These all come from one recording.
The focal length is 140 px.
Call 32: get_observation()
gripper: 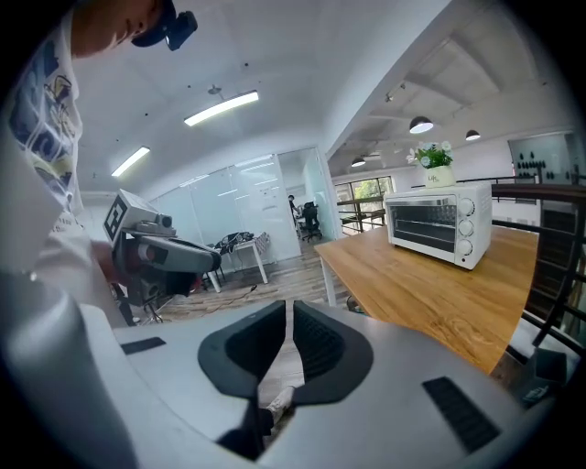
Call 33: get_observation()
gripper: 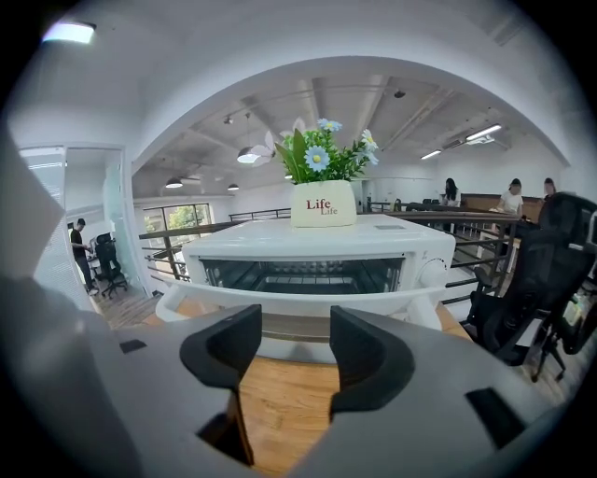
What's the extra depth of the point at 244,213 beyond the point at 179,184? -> 249 centimetres.
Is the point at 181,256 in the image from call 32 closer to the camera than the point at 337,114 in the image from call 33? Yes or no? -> Yes.
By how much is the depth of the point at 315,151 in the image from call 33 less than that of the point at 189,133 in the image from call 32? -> 213 centimetres.
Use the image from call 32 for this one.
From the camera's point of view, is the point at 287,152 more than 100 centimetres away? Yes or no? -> Yes.
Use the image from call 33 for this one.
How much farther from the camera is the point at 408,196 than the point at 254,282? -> 432 centimetres.
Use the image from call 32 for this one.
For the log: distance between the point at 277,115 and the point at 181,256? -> 362 centimetres.
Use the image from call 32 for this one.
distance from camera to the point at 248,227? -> 317 centimetres.
